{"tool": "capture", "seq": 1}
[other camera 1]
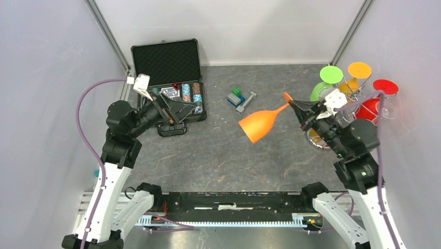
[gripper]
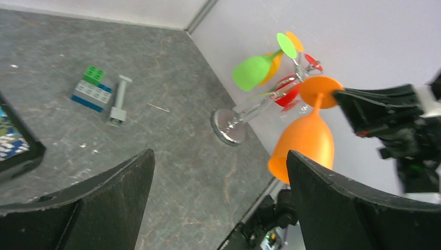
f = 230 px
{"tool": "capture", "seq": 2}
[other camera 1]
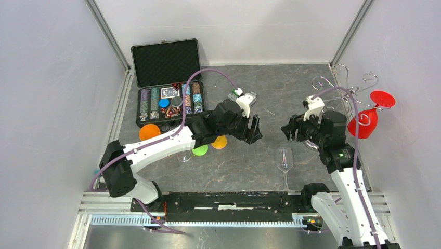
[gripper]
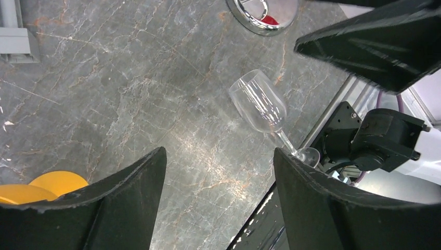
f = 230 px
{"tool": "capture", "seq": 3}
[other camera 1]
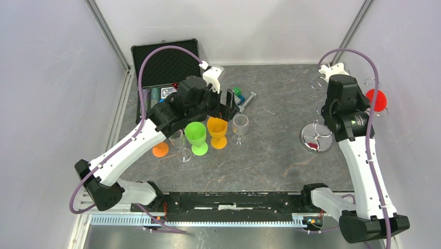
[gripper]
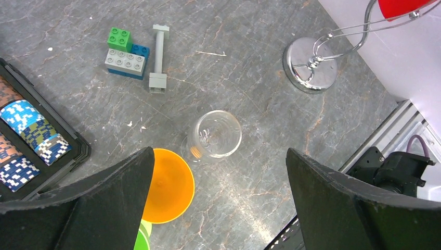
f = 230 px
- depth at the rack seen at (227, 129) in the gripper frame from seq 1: 30.7 inches
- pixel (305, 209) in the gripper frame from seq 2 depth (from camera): 3.7 inches
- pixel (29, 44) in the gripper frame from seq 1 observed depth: 18.9 inches
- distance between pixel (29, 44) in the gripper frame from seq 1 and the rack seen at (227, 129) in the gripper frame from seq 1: 22.0 inches
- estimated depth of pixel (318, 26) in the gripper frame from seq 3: 23.9 inches
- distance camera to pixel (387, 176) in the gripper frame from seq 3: 16.2 inches
